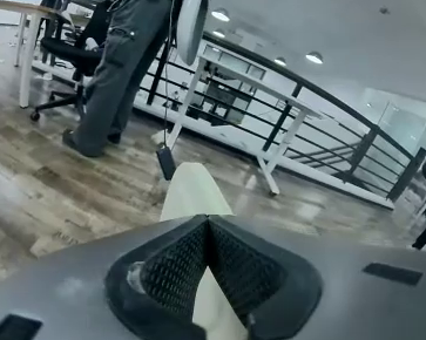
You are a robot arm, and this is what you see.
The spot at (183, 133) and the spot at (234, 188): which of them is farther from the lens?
the spot at (183, 133)
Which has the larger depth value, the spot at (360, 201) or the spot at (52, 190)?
the spot at (360, 201)
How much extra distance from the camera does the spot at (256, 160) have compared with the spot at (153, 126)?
36 cm
